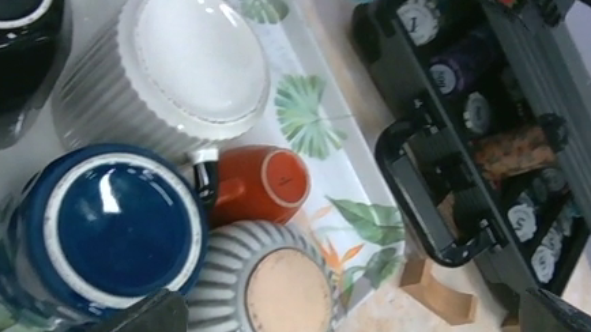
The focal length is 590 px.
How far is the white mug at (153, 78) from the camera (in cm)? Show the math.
True span: about 8.4 cm
Edge pixels: (91, 44), (246, 130)
Apparent span = sqrt((246 - 91)^2 + (130 - 44)^2) = 177 px
Depth = focal length * true span / apparent span = 590 * 8.4 / 177 = 28.0 cm
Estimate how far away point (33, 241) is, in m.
0.237
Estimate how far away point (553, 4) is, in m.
0.280
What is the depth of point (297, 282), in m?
0.328
